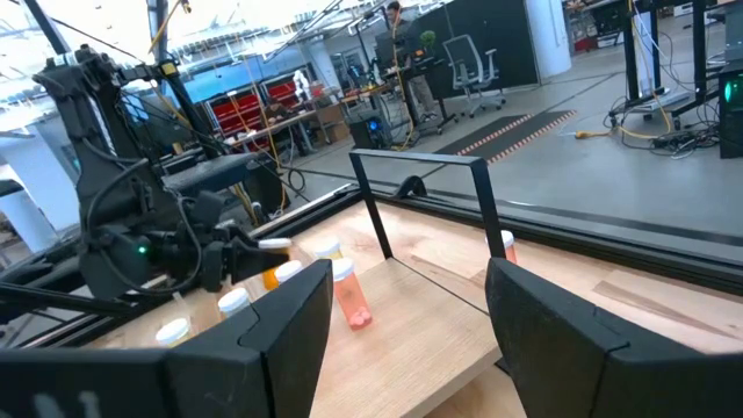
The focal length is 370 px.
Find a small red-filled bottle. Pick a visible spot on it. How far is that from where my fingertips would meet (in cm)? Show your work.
Where the fingertips would meet: pixel (405, 273), depth ≈ 10.9 cm
Small red-filled bottle: pixel (346, 288), depth ≈ 34.5 cm
Ahead = object depth − fingertip depth = 34.5 − 10.9 = 23.6 cm
Right of the fingertips ≈ -3.2 cm
Down from the fingertips ≈ 5.4 cm
Total distance = √(ahead² + right² + down²) = √(23.6² + (-3.2)² + 5.4²) = 24.4 cm
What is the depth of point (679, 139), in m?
2.08
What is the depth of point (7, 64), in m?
3.24
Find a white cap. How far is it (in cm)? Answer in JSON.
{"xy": [171, 332], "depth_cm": 35.0}
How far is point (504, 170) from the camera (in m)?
2.59
